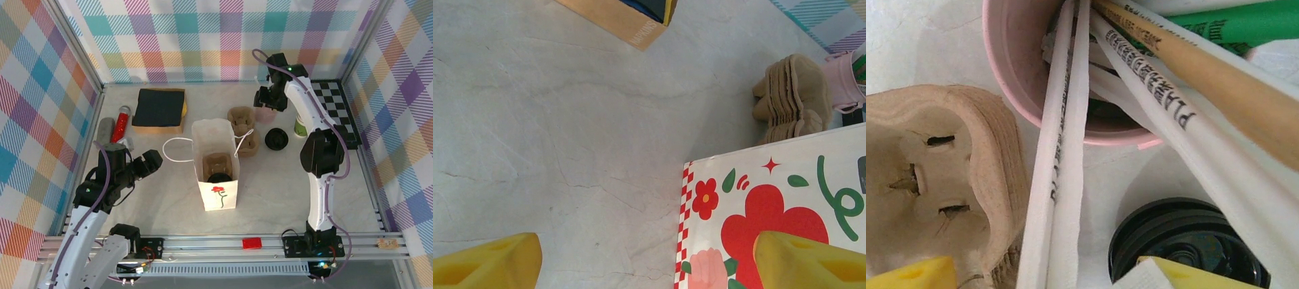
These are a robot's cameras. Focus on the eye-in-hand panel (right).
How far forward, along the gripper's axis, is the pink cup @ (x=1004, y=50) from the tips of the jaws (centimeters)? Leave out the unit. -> 7.2
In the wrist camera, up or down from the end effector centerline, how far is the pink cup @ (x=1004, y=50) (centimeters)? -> up 5.0
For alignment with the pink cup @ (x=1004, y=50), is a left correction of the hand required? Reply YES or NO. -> YES.
